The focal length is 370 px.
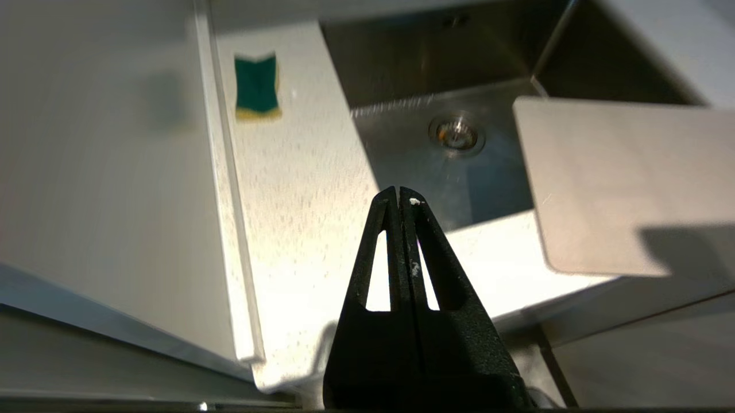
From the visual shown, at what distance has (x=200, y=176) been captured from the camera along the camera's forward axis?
1.136 ft

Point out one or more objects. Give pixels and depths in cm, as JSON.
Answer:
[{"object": "sink", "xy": [402, 74], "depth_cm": 73.3}, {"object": "cutting board", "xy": [619, 183], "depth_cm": 46.2}]

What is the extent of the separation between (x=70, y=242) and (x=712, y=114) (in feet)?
2.407

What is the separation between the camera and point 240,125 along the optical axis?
466 mm

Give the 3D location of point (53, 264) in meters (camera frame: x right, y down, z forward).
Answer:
(-0.126, 0.021, 0.149)

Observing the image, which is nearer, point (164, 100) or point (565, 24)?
point (164, 100)

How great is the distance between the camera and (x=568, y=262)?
39.9cm

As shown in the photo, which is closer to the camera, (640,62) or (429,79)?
(640,62)

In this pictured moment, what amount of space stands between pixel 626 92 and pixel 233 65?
2.125ft

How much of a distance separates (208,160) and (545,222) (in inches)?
14.69

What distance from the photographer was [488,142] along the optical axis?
759mm

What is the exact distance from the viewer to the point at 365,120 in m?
0.776

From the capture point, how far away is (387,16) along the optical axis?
0.615 m

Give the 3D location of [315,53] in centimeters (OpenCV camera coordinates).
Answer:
(-7.5, -23.1, 53.9)

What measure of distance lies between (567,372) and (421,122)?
730 millimetres

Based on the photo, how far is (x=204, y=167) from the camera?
363mm

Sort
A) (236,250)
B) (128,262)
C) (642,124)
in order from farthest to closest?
(642,124) > (236,250) > (128,262)

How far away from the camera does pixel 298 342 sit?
1.147ft
